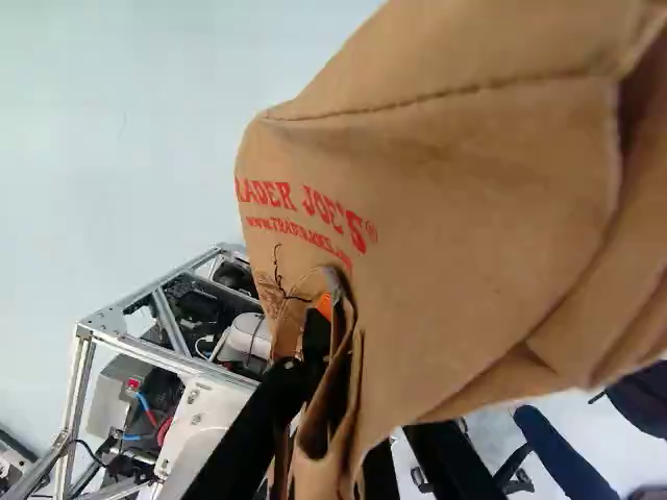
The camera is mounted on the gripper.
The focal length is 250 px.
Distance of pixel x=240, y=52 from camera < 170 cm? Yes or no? yes
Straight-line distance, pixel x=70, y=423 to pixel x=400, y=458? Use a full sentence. Measured point to point, pixel x=70, y=423 and pixel x=400, y=458 are 140.0 cm apart.
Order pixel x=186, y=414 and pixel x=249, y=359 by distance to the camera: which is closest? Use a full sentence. For pixel x=186, y=414 versus pixel x=249, y=359, closer to the camera is pixel x=186, y=414.
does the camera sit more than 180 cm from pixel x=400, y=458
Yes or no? no
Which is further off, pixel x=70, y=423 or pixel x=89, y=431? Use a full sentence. Depth comparison of pixel x=70, y=423 and pixel x=89, y=431: the farther is pixel x=89, y=431.
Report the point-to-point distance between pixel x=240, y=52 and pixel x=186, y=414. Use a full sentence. The straight-line distance between pixel x=240, y=52 and pixel x=186, y=414 is 92.5 cm.
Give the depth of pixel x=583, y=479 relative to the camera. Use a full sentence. The distance from the camera to pixel x=583, y=479 comes out to 71.5 cm.
